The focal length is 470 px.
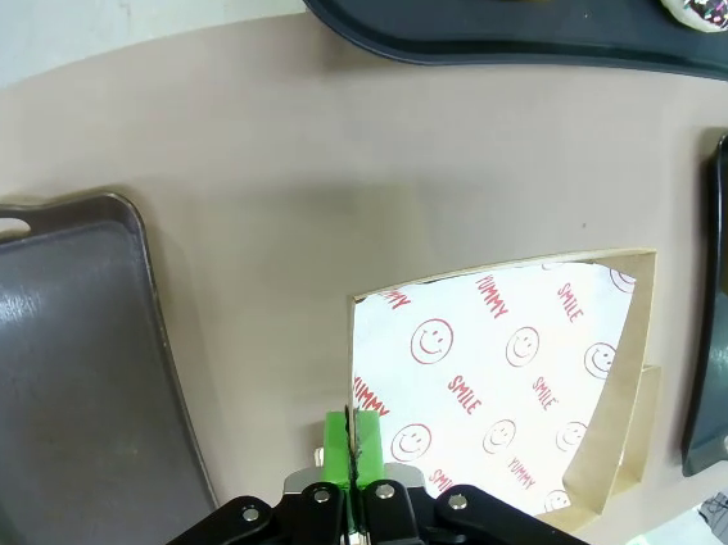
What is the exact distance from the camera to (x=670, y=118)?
1.150 feet

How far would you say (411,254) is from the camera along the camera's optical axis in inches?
13.37

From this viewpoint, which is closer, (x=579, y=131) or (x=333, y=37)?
(x=333, y=37)

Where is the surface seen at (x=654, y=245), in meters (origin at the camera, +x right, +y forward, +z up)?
(0.269, 0.374, 0.028)

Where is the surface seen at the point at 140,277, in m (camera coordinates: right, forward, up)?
(-0.158, 0.305, -0.002)

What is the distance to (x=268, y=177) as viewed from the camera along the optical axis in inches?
12.31

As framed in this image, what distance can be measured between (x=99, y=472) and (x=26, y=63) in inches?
13.42

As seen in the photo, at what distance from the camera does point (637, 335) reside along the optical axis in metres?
0.20

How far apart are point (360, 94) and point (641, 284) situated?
219 mm

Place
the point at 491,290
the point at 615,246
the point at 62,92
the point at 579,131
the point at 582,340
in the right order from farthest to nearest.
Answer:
the point at 615,246 → the point at 579,131 → the point at 62,92 → the point at 582,340 → the point at 491,290

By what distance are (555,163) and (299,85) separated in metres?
0.20

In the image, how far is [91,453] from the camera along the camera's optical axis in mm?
326

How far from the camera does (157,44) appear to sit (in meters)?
0.28

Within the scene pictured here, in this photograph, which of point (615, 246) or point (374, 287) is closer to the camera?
point (374, 287)

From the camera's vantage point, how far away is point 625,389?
20.8cm

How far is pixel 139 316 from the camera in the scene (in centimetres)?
31.1

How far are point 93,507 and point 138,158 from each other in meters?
0.31

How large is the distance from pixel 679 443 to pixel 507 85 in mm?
450

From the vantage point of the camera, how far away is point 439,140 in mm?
326

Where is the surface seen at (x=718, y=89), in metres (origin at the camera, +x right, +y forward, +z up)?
(0.362, 0.352, 0.193)

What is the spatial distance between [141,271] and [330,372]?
6.26 inches

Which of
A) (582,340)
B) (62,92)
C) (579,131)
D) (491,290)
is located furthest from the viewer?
(579,131)

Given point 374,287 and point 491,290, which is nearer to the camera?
point 491,290
